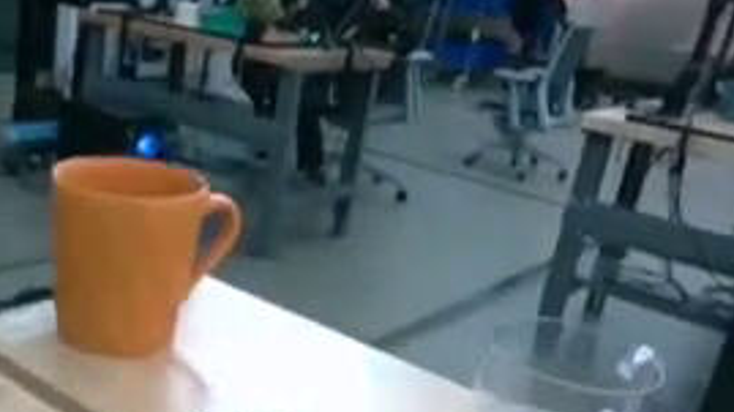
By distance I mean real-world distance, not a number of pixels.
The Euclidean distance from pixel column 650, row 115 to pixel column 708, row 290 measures 0.7m.
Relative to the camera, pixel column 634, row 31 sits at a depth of 5.6m.
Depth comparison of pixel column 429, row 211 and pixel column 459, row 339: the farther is pixel column 429, row 211.
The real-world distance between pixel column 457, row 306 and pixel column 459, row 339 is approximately 0.3m.
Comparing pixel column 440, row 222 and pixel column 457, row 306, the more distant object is pixel column 440, row 222.
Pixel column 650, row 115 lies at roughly 3.2m from the camera.
